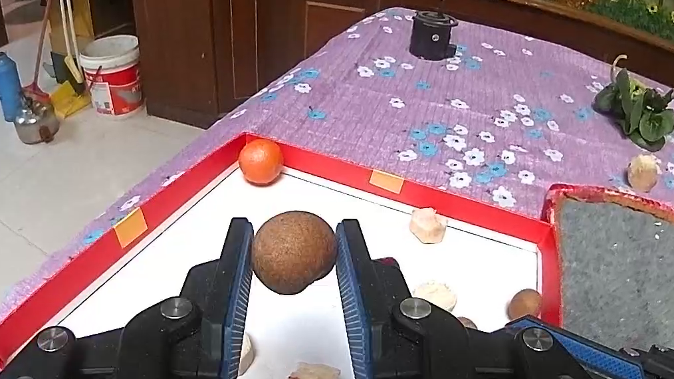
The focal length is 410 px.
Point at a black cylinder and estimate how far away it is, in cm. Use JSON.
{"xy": [432, 35], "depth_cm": 55.8}
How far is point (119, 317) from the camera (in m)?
0.202
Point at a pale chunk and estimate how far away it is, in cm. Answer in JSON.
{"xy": [643, 171], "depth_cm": 30.5}
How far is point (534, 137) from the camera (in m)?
0.397
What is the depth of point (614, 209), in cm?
27.7
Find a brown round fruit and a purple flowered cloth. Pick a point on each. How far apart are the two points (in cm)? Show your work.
Brown round fruit: at (294, 251), depth ≈ 10.5 cm
Purple flowered cloth: at (464, 100), depth ≈ 46.8 cm
Difference in the image plane ≈ 22.2 cm
Depth difference = 46.8 − 10.5 = 36.3 cm
Distance = √(difference in the image plane² + depth difference²) = √(22.2² + 36.3²) = 42.6 cm
